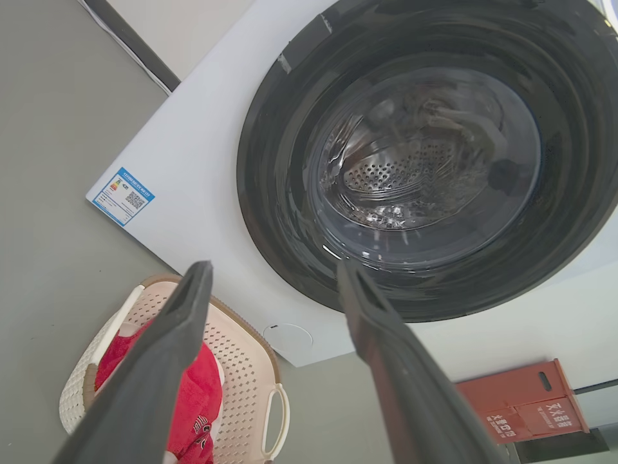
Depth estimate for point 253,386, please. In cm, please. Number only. 52.6
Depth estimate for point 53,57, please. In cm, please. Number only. 59.0
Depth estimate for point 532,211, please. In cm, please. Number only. 44.1
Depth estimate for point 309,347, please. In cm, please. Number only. 70.1
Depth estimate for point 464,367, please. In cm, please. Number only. 132.6
